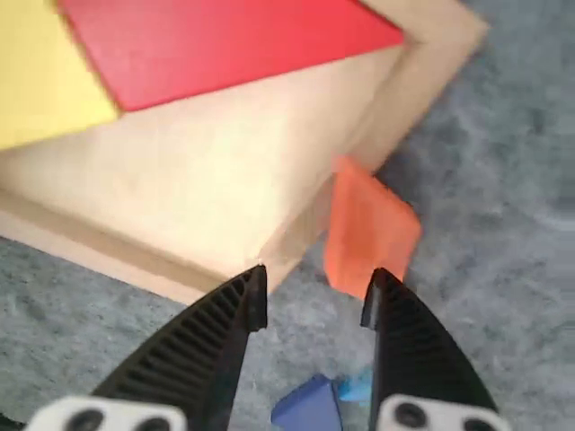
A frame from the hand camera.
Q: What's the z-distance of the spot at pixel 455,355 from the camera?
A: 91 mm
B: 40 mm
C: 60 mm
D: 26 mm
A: A: 91 mm
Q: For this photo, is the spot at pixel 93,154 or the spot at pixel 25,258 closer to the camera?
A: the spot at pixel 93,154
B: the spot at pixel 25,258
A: A: the spot at pixel 93,154
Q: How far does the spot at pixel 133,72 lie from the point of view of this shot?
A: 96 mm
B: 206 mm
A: A: 96 mm
